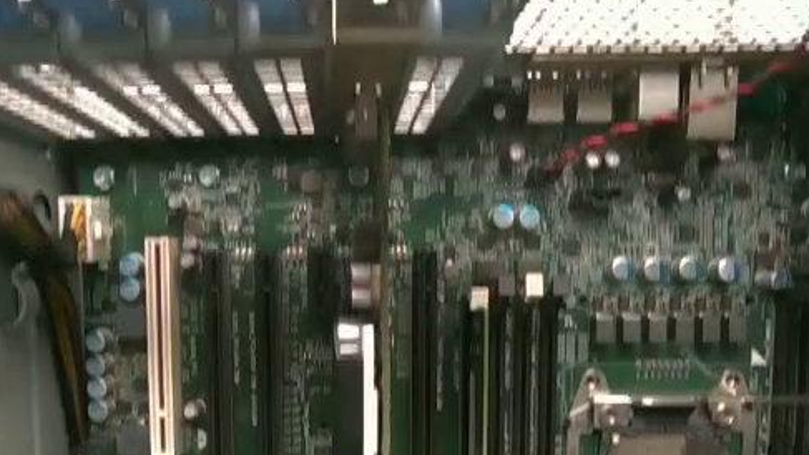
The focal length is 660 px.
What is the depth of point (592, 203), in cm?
24.6
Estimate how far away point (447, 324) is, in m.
0.259
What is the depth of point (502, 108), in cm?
24.4
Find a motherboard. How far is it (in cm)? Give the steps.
Pixel: (575, 372)
Endpoints: (88, 362), (774, 362)
Apparent size = 774 - 88 = 686 px
Actual size: about 27.2 cm
Depth = focal length * actual size / apparent size = 660 * 27.2 / 686 = 26.2 cm
